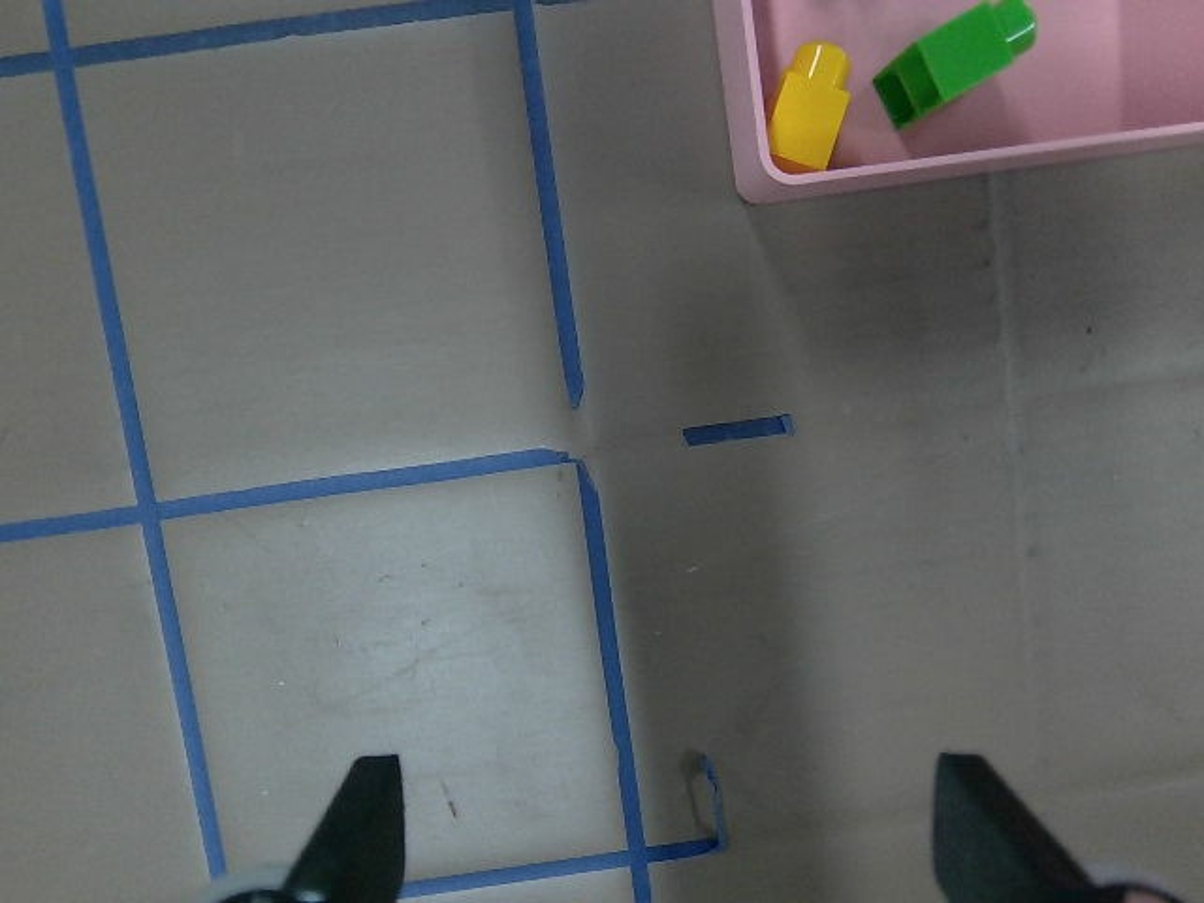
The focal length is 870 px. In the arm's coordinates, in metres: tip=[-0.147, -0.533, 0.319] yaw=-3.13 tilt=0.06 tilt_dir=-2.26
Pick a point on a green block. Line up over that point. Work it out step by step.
Green block: pixel (954, 57)
Where the gripper would land: (611, 520)
Offset right in the picture ≈ 0.161 m
Offset up in the picture ≈ 0.221 m
Picture right, in the arm's axes = (cos(yaw), sin(yaw)) = (cos(-3.13), sin(-3.13)) = (-1.000, -0.012)
Picture up, in the arm's axes = (-sin(yaw), cos(yaw)) = (0.012, -1.000)
Move = offset right × picture right + offset up × picture up = 0.161 × (-1.000, -0.012) + 0.221 × (0.012, -1.000) = (-0.158, -0.223) m
Target = tip + move = (-0.147, -0.533) + (-0.158, -0.223) = (-0.305, -0.756) m
Length of the move = √((-0.158)² + (-0.223)²) = 0.273 m
Lined up to begin with (within 0.02 m)? 0.273 ≥ 0.02, so no
